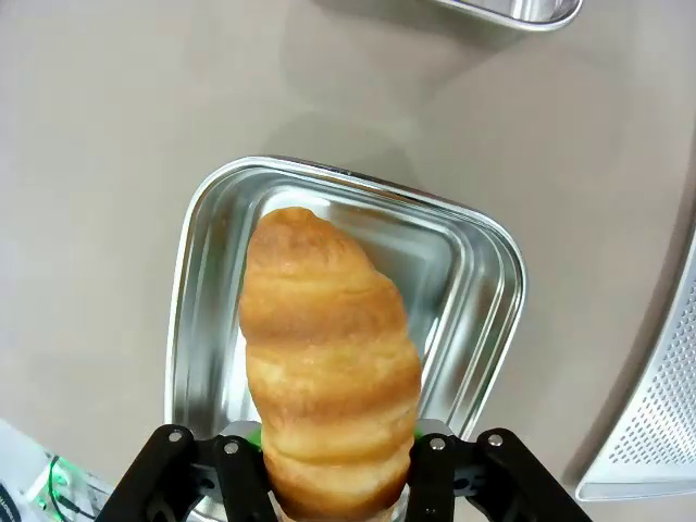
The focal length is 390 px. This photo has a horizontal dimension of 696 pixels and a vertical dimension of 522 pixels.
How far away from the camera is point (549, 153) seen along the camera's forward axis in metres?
0.17

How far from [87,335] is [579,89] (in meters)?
0.32

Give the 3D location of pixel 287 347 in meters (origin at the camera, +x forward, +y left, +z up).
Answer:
(0.091, 0.014, -0.018)

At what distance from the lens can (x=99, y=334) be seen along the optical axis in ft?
0.69

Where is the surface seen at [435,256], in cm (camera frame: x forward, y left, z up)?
(18.0, -4.0, 0.6)

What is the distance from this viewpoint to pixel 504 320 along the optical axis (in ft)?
0.46

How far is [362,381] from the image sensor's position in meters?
0.09

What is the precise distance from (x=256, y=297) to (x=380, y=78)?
12.2 cm

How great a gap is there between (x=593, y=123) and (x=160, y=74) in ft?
0.72

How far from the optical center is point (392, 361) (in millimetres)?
95

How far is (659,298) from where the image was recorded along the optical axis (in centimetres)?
18.3

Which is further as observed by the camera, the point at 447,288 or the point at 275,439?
the point at 447,288

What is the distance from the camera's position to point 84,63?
166mm

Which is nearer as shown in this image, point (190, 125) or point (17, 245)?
point (190, 125)

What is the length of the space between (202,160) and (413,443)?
0.512 ft

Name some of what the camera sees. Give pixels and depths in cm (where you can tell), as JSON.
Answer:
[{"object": "croissant", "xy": [327, 371], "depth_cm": 8.8}, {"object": "steel container", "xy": [348, 185]}]

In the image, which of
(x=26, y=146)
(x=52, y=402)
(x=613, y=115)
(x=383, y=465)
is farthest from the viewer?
(x=52, y=402)

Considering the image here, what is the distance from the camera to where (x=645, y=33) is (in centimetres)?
14.3
